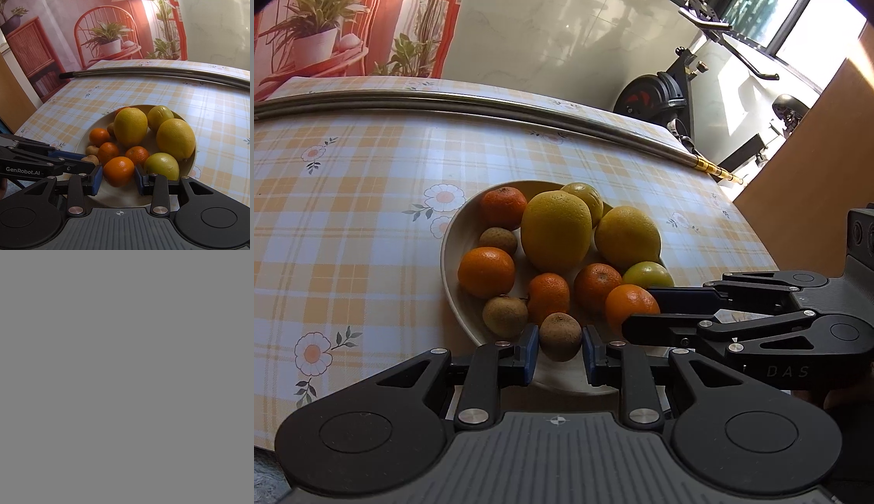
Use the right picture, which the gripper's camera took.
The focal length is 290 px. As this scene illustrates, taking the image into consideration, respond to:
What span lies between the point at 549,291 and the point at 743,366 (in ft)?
0.41

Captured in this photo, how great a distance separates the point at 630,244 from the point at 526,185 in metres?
0.11

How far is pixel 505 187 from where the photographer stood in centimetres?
24.6

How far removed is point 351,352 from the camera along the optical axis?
142mm

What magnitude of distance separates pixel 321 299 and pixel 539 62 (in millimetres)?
1490

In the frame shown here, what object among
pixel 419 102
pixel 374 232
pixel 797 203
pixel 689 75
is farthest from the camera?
pixel 689 75

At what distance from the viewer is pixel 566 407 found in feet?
0.58

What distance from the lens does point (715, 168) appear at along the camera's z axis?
56.5cm

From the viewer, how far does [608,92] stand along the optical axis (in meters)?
1.45

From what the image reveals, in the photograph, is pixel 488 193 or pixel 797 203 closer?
pixel 488 193

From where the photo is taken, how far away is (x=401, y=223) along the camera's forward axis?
214mm

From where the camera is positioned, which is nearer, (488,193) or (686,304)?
(686,304)

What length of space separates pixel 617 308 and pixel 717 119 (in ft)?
4.72

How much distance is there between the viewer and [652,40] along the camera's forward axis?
3.935 ft

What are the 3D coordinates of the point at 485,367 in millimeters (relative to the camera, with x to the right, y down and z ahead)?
(-23, 33, 85)

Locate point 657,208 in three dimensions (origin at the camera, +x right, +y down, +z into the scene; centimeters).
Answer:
(13.6, -7.4, 37.8)

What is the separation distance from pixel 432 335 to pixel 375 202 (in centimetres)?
13.4

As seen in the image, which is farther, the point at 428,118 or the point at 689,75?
the point at 689,75

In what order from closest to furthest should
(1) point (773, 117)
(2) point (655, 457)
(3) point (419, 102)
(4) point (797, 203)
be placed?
1. (2) point (655, 457)
2. (3) point (419, 102)
3. (4) point (797, 203)
4. (1) point (773, 117)

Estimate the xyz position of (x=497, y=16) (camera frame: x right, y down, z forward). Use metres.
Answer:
(-0.276, -1.121, 0.942)

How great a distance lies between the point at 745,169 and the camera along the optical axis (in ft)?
2.68

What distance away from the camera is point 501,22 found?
38.45 inches

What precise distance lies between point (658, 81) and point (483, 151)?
3.994 ft
